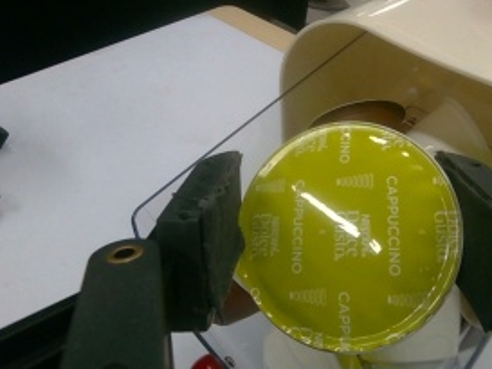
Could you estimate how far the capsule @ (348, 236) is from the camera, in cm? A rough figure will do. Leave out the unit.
9
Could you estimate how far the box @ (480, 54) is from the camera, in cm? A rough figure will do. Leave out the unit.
12
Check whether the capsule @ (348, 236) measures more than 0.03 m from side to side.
Yes
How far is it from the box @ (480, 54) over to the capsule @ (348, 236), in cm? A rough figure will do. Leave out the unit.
8
